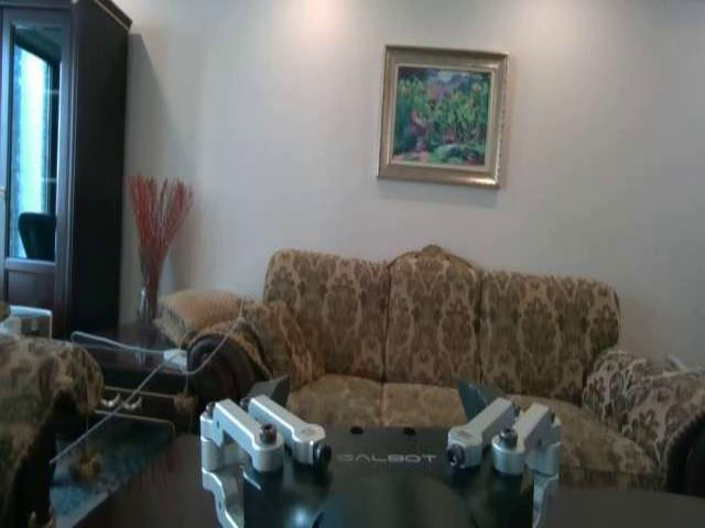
Operator: What depth does the camera see the spot at 576,251 at, in metres?
Robot: 2.23m
Operator: What's the camera depth reading for the spot at 633,106, in metres?
Robot: 2.21m
Operator: How far off is the spot at 505,84 from whoever took this picture, in metres?
Robot: 2.24m
Operator: Distance of the spot at 13,119 from the lens, in metres?
Robot: 2.14m
Operator: Camera-to-spot at 560,103 range, in metres?
Robot: 2.24m
